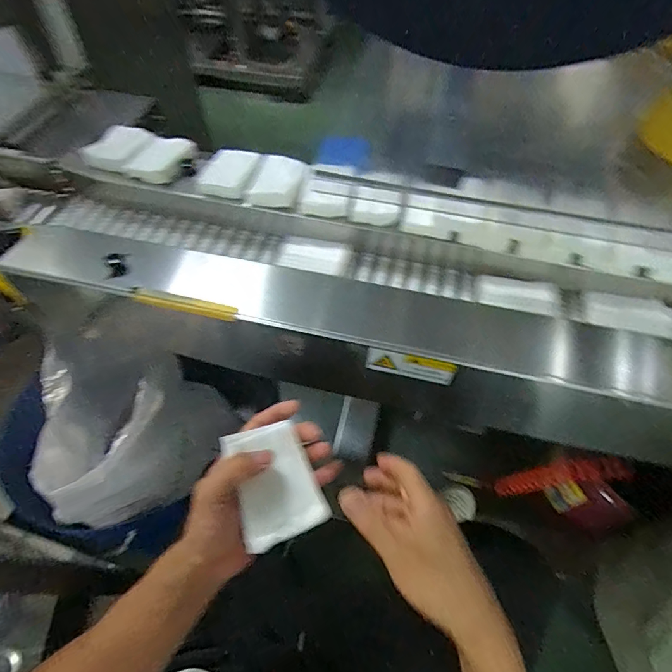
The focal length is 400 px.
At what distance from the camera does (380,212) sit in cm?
59.4

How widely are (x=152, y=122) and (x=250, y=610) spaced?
1.025 meters

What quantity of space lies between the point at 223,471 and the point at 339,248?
40.3 centimetres

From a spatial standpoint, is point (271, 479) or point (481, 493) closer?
point (271, 479)

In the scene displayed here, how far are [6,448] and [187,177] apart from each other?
2.568 ft

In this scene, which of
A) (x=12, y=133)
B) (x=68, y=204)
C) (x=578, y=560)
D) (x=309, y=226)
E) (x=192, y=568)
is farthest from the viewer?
(x=578, y=560)

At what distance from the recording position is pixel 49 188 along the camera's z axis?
0.725m

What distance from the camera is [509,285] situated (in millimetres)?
592

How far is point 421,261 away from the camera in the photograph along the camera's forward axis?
2.131 ft

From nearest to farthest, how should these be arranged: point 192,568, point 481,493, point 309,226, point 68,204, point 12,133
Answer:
point 192,568, point 309,226, point 68,204, point 12,133, point 481,493

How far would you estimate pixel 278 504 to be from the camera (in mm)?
365

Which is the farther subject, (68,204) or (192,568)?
(68,204)

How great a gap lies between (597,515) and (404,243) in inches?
36.62

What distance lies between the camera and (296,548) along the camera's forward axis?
57.6 cm

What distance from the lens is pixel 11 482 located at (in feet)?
3.054

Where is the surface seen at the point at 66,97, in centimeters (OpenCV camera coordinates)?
(-61.6, -54.5, 90.7)

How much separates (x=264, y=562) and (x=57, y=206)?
0.706 meters

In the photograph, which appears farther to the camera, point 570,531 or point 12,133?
point 570,531

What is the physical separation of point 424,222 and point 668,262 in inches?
12.86

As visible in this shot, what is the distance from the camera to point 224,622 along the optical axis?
51.6 cm

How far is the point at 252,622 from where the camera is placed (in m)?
0.515

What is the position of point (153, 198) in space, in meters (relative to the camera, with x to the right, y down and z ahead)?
(-0.310, -0.234, 0.676)

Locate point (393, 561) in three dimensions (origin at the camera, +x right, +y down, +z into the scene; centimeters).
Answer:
(4.6, 18.1, 32.0)
